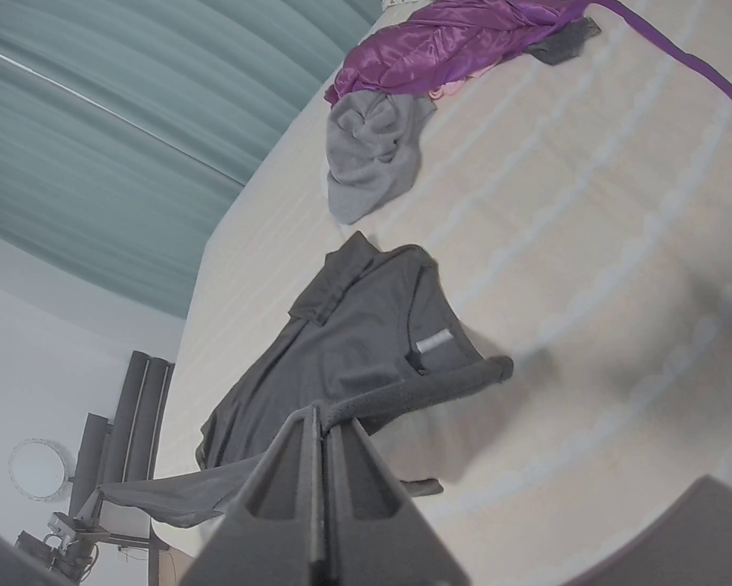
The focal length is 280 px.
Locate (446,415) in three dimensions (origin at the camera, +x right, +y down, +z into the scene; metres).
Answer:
(0.070, 0.103, 0.228)

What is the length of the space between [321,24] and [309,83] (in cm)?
31.9

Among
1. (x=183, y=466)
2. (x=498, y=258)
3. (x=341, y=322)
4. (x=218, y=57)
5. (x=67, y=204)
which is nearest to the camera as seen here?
(x=498, y=258)

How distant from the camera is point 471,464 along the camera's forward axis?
0.650ft

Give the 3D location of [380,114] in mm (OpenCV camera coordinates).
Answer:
(27, -243, 341)

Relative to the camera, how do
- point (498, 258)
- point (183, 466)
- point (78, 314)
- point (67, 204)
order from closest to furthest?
point (498, 258)
point (183, 466)
point (67, 204)
point (78, 314)

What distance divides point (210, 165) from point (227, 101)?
414mm

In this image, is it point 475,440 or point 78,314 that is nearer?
point 475,440

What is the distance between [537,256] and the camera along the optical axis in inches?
8.74

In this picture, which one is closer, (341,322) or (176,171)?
(341,322)

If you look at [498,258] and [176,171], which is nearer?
[498,258]

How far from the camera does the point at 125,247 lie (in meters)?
1.65

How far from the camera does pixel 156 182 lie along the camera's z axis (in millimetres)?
1361

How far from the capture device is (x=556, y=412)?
17.4 cm

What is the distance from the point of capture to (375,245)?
0.37 m

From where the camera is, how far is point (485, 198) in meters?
0.28

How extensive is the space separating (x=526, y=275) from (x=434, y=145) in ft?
0.77

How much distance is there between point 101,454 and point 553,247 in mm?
2677

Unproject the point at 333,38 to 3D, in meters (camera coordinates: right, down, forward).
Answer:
(-0.108, -1.270, 1.058)

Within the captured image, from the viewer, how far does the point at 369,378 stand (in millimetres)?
292

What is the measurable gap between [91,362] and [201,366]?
6.704ft

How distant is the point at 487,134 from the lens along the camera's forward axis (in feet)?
0.97

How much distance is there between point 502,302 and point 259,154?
5.344 ft
